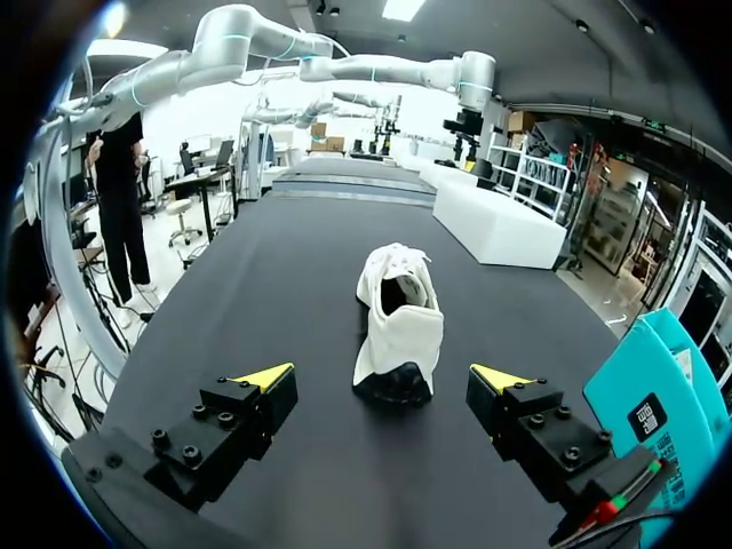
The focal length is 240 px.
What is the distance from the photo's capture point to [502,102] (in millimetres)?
3570

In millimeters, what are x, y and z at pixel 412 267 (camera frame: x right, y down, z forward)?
(35, -17, 283)

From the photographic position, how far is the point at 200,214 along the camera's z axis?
2669 mm

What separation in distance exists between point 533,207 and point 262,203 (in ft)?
13.602

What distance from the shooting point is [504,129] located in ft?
12.662

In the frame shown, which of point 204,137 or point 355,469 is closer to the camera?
point 355,469

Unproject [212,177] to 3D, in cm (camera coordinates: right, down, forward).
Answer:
(-132.3, -80.2, 138.6)

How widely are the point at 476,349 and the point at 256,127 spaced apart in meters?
2.206

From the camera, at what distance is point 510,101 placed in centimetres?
338.7

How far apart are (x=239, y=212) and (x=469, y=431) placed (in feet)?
6.862

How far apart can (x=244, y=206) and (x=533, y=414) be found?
7.043 ft

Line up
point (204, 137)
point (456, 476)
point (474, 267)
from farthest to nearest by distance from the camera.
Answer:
point (204, 137) → point (474, 267) → point (456, 476)

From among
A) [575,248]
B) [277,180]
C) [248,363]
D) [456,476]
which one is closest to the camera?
[456,476]

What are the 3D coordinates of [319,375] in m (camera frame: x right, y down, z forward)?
(-0.073, 0.109, 0.257)

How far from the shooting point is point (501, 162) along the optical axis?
13.147 feet

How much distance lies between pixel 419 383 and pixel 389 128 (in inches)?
68.80

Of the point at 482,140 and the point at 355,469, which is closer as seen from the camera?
the point at 355,469

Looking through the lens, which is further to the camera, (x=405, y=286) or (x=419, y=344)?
(x=405, y=286)

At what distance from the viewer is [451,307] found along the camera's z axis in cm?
40.7

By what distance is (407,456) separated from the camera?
18.8cm

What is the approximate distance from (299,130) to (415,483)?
5067 millimetres

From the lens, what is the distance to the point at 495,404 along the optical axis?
0.253 feet

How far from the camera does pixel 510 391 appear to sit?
7.1 cm
